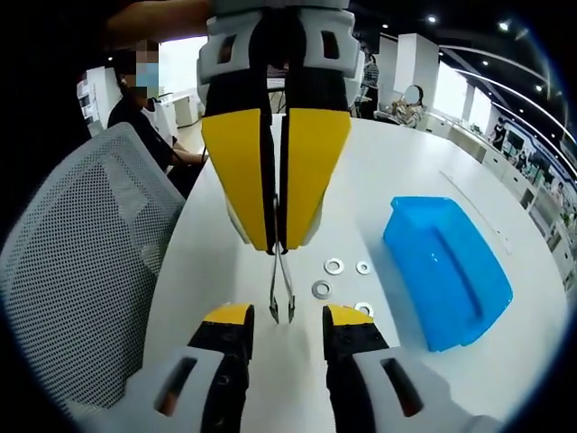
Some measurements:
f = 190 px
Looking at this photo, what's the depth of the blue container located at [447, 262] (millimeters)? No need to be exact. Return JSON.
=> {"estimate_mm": 177}
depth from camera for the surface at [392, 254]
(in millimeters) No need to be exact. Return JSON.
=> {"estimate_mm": 190}
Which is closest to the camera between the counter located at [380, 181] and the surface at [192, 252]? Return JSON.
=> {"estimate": "surface at [192, 252]"}
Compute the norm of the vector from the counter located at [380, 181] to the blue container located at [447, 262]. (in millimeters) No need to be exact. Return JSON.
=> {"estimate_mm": 185}
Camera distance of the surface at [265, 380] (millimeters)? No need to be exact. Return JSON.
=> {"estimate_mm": 104}
